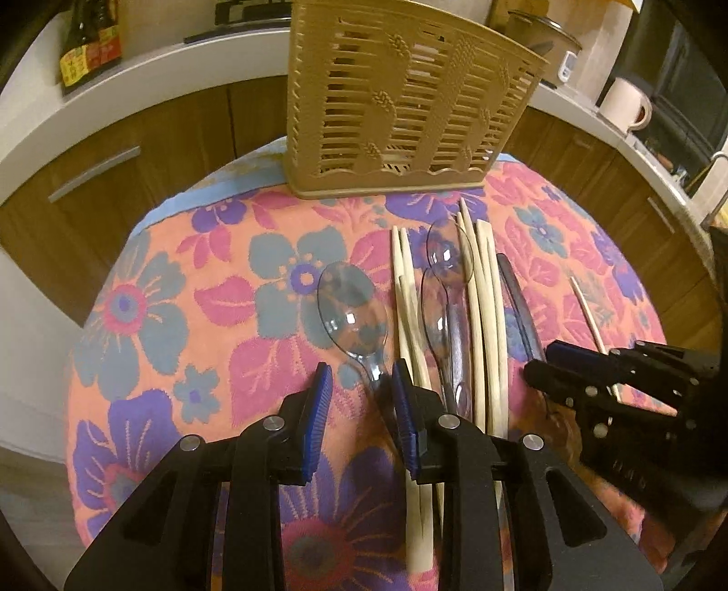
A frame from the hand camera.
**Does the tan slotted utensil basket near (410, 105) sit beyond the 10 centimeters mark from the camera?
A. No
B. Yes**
B

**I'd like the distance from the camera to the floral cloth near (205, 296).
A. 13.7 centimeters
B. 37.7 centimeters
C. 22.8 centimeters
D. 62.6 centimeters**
A

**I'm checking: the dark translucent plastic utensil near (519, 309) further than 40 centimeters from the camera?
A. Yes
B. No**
B

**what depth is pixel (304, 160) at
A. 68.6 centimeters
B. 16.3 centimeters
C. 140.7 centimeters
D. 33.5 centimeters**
B

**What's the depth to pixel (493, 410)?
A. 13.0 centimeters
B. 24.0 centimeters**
A

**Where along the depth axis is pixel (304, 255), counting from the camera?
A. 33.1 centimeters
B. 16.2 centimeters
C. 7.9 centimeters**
B

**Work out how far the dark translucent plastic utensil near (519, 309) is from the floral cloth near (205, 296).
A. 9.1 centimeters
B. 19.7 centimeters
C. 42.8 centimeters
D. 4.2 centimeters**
B

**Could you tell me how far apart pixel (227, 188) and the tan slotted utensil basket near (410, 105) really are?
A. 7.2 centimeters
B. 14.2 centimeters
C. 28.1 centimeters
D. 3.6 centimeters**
B

